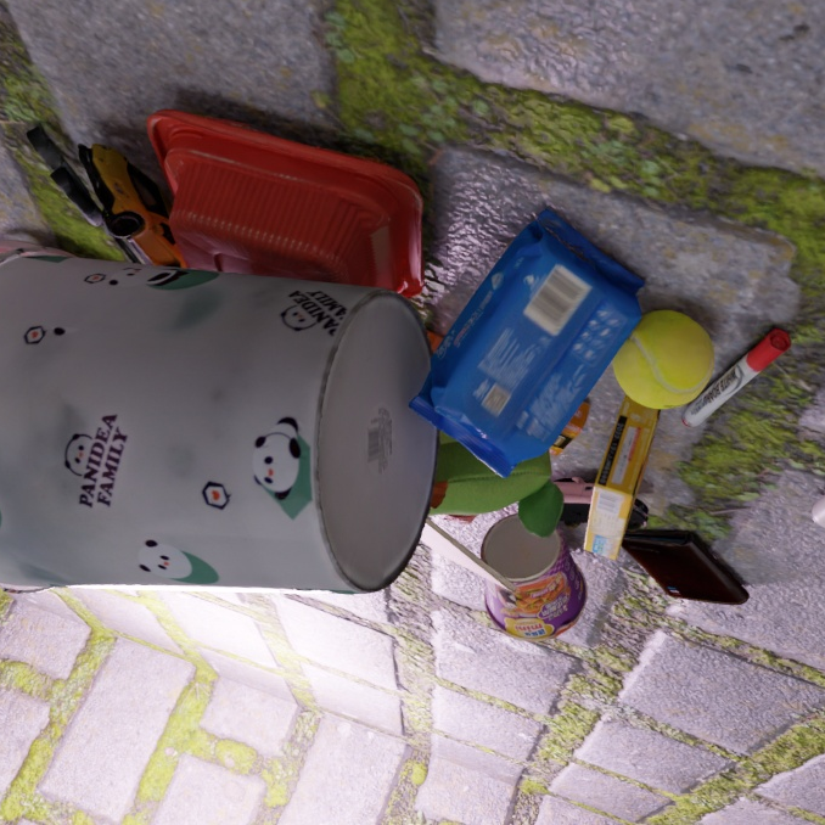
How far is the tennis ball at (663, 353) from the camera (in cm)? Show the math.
Opposite edges: (693, 319), (635, 402)
Physical size parallel to the image plane ≈ 6.7 cm
Size in the image = √((693 - 635)² + (402 - 319)²) = 101 px
Focal length ≈ 1120 px
Depth = focal length · physical size / size in the image = 1120 · 6.7 / 101 = 74.3 cm
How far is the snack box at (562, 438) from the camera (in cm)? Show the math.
Opposite edges: (426, 337), (590, 412)
Physical size parallel to the image plane ≈ 14.6 cm
Size in the image = √((590 - 426)² + (412 - 337)²) = 180 px
Depth = focal length · physical size / size in the image = 1120 · 14.6 / 180 = 90.8 cm
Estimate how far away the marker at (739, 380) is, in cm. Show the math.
Opposite edges: (682, 422), (788, 332)
Physical size parallel to the image plane ≈ 9.7 cm
Size in the image = √((788 - 682)² + (422 - 332)²) = 139 px
Depth = focal length · physical size / size in the image = 1120 · 9.7 / 139 = 78.2 cm
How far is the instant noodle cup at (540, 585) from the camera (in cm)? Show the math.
Opposite edges: (516, 515), (516, 637)
Physical size parallel to the image plane ≈ 12.5 cm
Size in the image = 637 - 515 = 122 px
Depth = focal length · physical size / size in the image = 1120 · 12.5 / 122 = 114.8 cm
